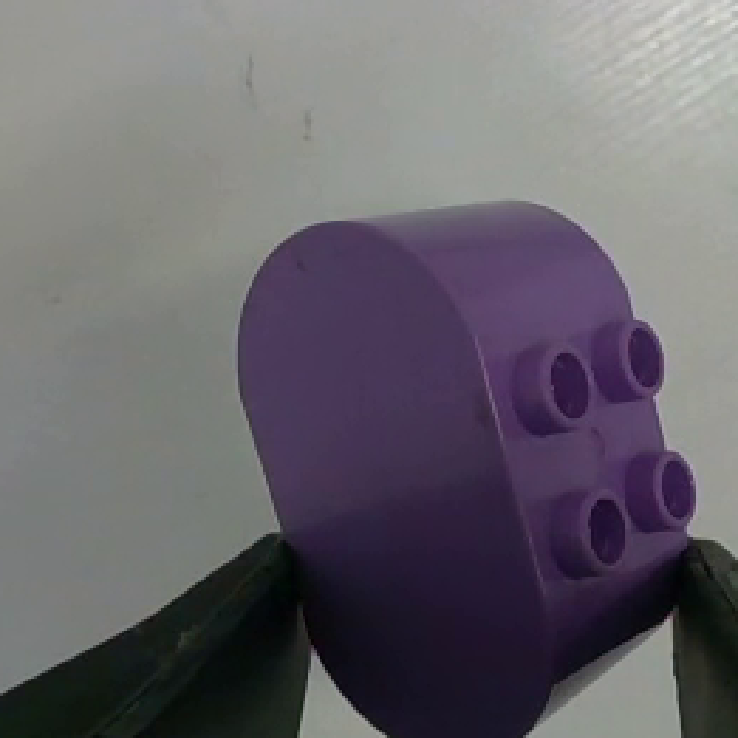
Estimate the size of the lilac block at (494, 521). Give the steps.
Real span: about 5.5 cm
Edge pixels: (407, 218), (548, 710)
Apparent span = sqrt((548 - 407)^2 + (710 - 218)^2) = 512 px
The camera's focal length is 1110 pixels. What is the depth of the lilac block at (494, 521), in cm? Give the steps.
Distance from the camera = focal length * real span / apparent span = 1110 * 5.5 / 512 = 11.9 cm
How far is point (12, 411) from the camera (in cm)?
28.3
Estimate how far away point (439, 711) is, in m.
0.129
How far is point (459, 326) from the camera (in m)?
0.113
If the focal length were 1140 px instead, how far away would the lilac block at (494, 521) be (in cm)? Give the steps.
Distance from the camera = focal length * real span / apparent span = 1140 * 5.5 / 512 = 12.2 cm
